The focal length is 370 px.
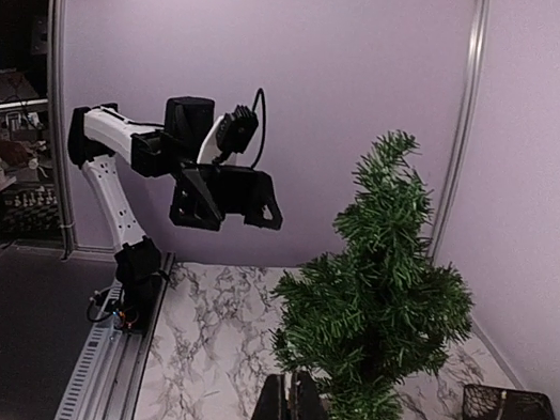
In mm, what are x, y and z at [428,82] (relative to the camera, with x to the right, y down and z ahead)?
(374, -320, 842)

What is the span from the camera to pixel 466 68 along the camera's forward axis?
0.834 metres

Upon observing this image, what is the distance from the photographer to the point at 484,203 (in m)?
0.805

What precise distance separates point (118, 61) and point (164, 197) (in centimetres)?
34.8

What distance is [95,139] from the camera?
63.0cm

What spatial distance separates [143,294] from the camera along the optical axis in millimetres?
721

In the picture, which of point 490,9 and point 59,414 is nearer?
point 59,414

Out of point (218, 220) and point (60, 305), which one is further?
point (60, 305)

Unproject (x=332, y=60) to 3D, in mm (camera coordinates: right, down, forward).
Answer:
(122, -344, 798)

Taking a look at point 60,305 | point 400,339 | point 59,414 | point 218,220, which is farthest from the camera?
point 60,305

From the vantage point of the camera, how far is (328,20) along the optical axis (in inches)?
29.89

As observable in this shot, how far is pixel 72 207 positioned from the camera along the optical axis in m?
0.866

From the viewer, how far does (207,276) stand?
879 millimetres

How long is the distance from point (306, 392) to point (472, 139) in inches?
37.39

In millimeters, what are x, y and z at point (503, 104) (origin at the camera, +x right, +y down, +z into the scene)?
(522, -244, 726)

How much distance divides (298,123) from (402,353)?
0.624m

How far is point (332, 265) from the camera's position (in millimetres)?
401

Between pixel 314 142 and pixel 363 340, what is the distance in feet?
1.959

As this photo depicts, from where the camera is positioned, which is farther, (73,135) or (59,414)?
(73,135)

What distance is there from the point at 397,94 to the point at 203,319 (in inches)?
27.02

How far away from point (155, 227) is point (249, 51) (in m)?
0.491

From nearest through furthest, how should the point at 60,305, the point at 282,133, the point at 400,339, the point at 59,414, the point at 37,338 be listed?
the point at 400,339 < the point at 59,414 < the point at 37,338 < the point at 60,305 < the point at 282,133

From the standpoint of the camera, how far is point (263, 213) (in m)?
0.462
